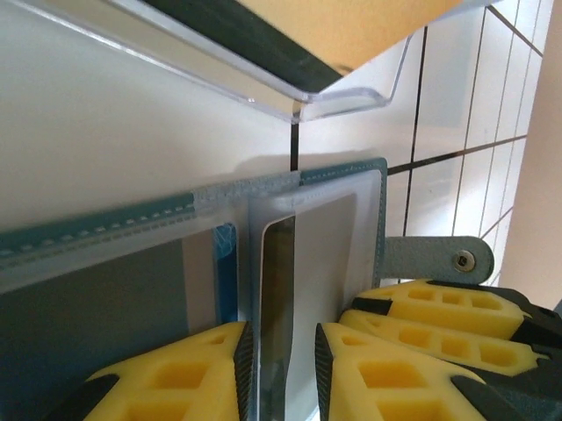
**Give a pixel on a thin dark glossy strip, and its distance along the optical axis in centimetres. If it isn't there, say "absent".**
<277, 281>, 10.0 cm

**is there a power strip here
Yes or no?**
No

